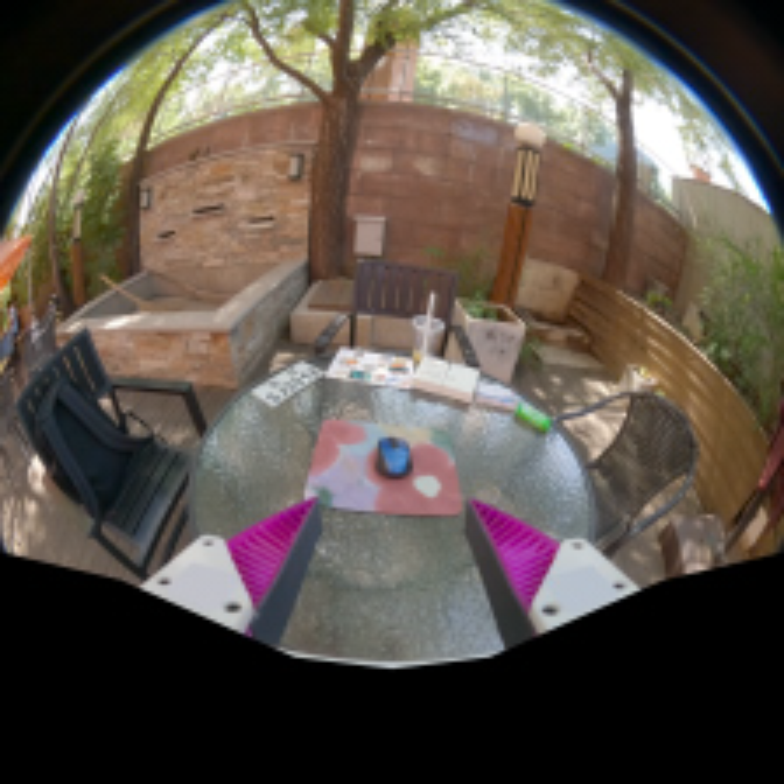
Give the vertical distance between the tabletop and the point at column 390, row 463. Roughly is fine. ~3 cm
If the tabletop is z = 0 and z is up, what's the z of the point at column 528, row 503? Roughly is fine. ~0 cm
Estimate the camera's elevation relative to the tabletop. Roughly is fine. ~41 cm
